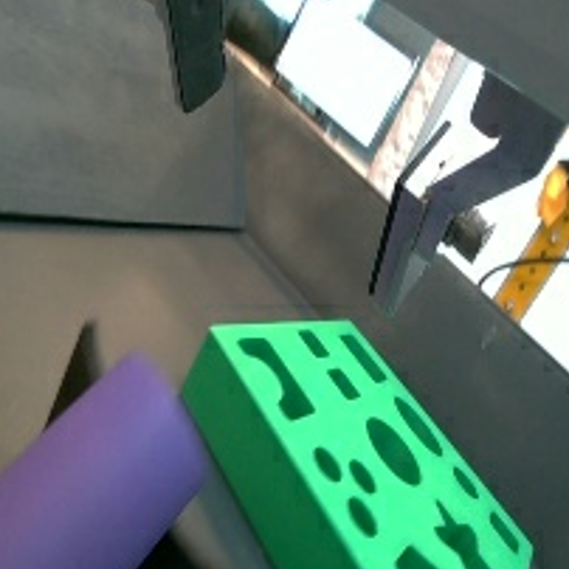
distance from camera to point (201, 161) (m)? approx. 0.560m
I wonder if point (426, 83) is further away from the camera than point (564, 390). yes
Nearer to camera: point (198, 384), or point (460, 325)? point (198, 384)
